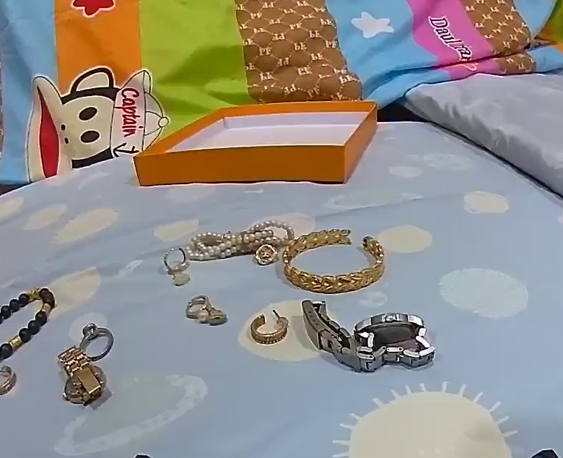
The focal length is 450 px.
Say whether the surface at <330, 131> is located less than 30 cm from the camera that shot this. no
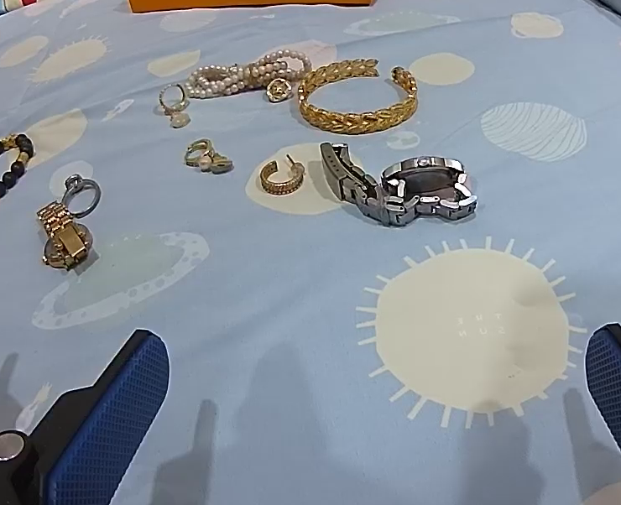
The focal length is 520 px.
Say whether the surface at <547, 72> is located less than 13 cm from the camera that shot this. no
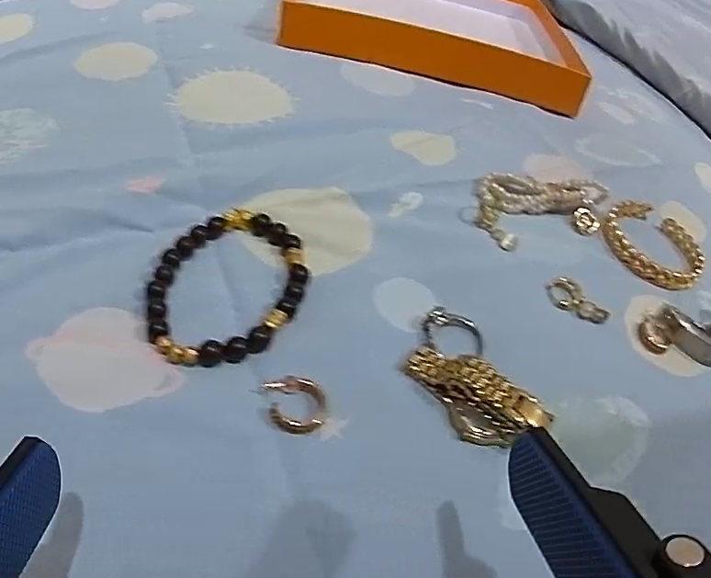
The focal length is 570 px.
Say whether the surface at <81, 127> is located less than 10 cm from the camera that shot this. no
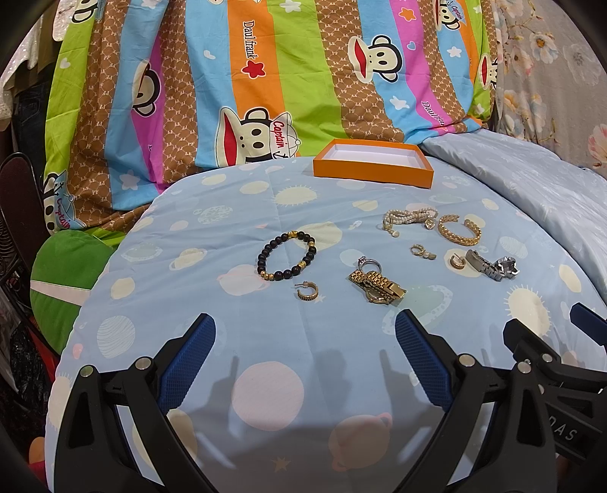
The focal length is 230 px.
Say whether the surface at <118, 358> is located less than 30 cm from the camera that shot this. yes
